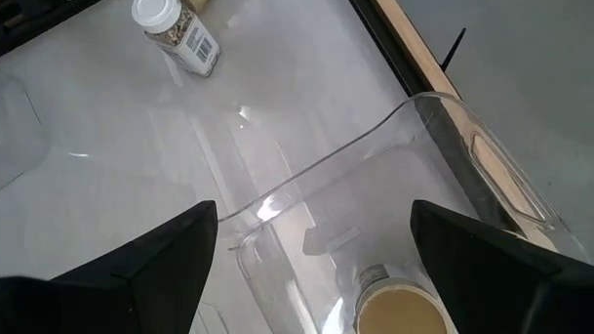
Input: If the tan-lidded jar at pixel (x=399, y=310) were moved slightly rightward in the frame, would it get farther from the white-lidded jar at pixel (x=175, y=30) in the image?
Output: Yes.
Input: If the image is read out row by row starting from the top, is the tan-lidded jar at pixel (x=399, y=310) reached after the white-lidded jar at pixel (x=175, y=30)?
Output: Yes.
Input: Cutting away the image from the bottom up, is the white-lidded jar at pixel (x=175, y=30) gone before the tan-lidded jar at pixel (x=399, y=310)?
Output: No.
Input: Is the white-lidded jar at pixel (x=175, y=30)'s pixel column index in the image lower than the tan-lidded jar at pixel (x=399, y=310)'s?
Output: Yes.
